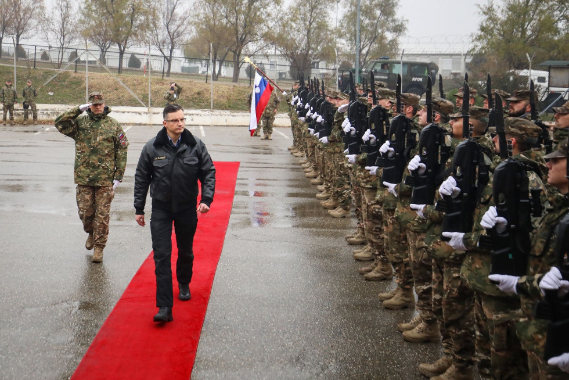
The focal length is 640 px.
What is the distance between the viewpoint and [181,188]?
5.80 m

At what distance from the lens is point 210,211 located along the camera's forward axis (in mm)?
10445

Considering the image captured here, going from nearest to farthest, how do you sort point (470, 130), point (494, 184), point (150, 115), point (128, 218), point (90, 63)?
point (494, 184) < point (470, 130) < point (128, 218) < point (150, 115) < point (90, 63)

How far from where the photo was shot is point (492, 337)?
3963mm

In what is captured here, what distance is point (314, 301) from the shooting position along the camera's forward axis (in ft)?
20.7

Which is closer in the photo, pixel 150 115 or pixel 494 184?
pixel 494 184

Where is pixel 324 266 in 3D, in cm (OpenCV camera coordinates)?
(47, 91, 755)

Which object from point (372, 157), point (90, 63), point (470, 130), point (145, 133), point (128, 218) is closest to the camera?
point (470, 130)

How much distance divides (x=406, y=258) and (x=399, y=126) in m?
1.30

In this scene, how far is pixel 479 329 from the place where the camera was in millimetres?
4223

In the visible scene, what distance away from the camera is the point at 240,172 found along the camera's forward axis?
14883 mm

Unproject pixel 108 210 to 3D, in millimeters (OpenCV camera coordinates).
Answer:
(-2095, 238, 7566)

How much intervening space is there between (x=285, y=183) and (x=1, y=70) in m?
29.1

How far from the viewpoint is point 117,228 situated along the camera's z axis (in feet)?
29.7

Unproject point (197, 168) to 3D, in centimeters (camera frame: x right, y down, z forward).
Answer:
(-81, -20, 596)

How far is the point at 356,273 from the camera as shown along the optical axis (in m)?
7.31

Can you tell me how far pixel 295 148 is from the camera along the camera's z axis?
19625 millimetres

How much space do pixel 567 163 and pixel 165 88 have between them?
3410cm

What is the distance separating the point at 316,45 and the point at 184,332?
4242 cm

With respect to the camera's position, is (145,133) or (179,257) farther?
(145,133)

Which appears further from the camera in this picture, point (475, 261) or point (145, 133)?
point (145, 133)

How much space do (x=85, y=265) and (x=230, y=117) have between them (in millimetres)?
23488

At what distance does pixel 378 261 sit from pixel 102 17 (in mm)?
43227
